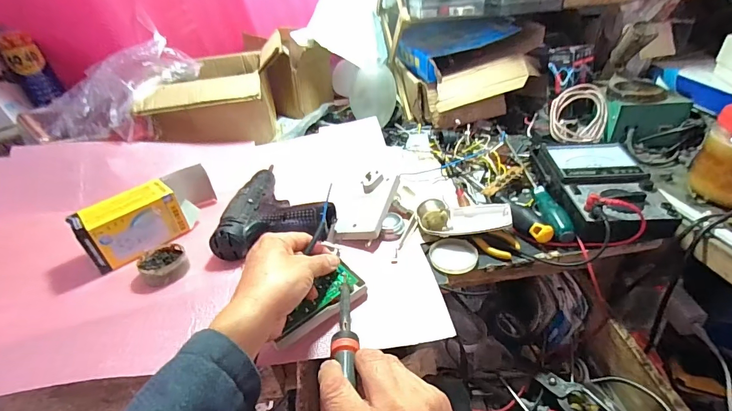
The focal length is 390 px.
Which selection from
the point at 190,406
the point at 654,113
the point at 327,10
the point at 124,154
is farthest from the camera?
the point at 327,10

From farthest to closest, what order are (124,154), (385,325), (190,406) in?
(124,154) → (385,325) → (190,406)

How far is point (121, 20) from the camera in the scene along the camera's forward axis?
70.4 cm

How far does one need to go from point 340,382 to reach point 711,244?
45.7 centimetres

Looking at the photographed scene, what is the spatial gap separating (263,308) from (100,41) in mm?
725

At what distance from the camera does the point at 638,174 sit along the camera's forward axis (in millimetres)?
488

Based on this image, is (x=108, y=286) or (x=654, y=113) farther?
(x=654, y=113)

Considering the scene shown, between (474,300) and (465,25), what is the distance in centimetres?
51.2

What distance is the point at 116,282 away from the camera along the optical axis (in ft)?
1.58

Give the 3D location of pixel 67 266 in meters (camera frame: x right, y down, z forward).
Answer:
(-0.395, 0.080, 0.513)

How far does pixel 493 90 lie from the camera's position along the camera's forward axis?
0.68 metres

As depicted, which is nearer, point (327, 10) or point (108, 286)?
point (108, 286)

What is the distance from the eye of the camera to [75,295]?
0.47m

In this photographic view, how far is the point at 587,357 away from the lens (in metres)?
0.52

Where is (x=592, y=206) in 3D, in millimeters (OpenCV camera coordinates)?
(256, 1, 438)

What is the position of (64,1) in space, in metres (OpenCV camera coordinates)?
(-0.502, -0.340, 0.647)

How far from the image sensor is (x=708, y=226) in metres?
0.45

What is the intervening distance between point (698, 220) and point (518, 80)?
342 millimetres

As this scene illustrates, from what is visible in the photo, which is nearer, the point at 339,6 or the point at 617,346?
the point at 617,346

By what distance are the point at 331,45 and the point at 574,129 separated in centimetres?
46.0

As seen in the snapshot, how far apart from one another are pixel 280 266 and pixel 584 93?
0.57 meters

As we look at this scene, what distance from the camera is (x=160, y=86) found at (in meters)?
0.66

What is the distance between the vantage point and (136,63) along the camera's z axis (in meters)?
0.68
